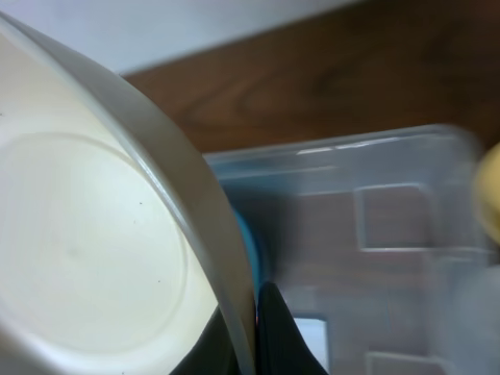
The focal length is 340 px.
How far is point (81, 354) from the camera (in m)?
0.150
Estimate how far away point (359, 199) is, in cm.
36.4
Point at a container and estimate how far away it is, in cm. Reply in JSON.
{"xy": [352, 203], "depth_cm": 36.6}
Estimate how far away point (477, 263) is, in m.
0.312
